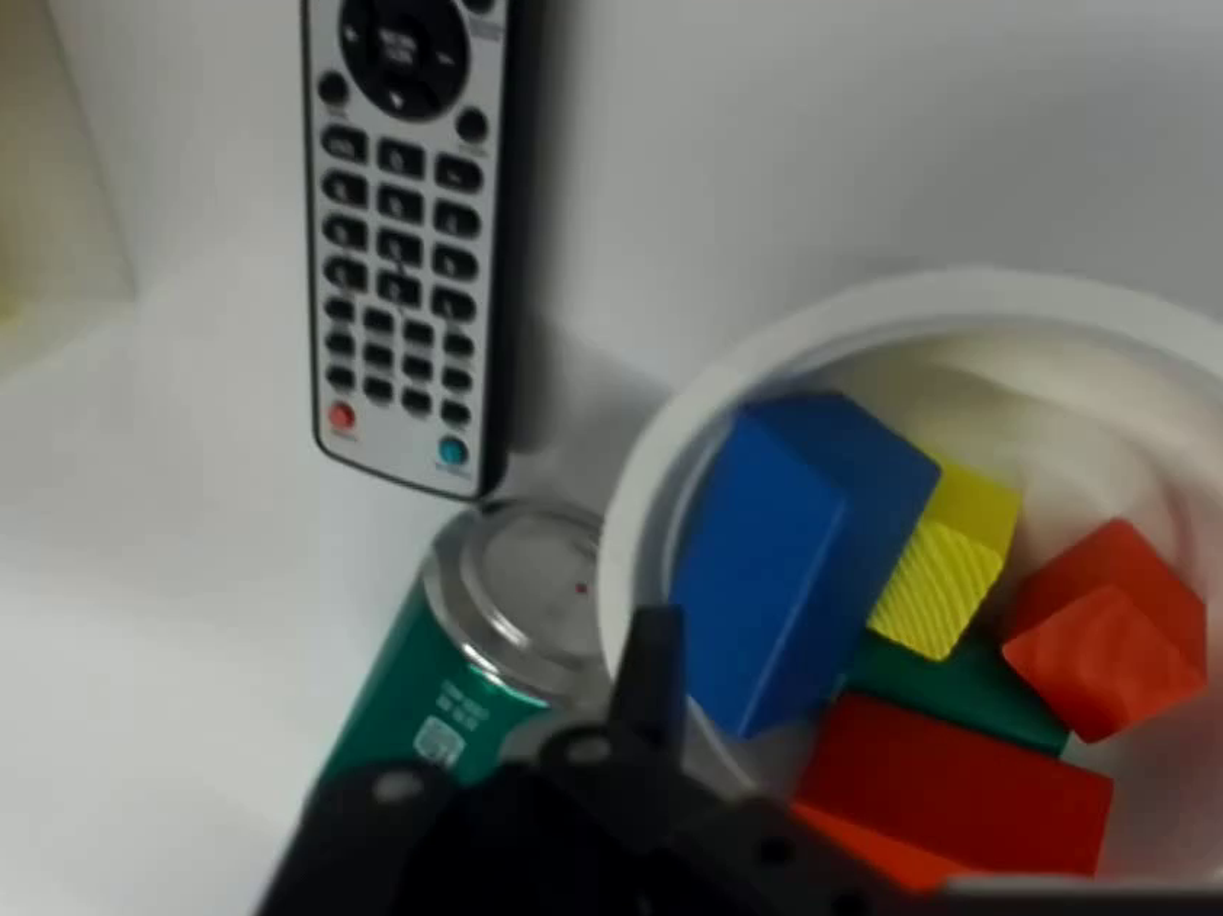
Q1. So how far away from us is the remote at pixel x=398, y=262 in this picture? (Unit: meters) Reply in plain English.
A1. The remote at pixel x=398, y=262 appears at a camera distance of 0.23 m.

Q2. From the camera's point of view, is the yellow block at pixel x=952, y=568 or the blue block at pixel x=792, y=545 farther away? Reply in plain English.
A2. In this photo, of the blue block at pixel x=792, y=545 and the yellow block at pixel x=952, y=568, the more distant one is the yellow block.

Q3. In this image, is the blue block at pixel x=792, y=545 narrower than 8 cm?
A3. yes

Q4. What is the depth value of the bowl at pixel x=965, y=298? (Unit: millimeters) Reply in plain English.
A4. The distance between the lens and the bowl at pixel x=965, y=298 is 177 mm.

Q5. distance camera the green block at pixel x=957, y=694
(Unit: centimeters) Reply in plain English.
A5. The green block at pixel x=957, y=694 is at a depth of 22 cm.

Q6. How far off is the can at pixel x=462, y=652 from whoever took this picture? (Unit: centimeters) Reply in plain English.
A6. Along the camera's viewing axis, the can at pixel x=462, y=652 is 22 cm out.

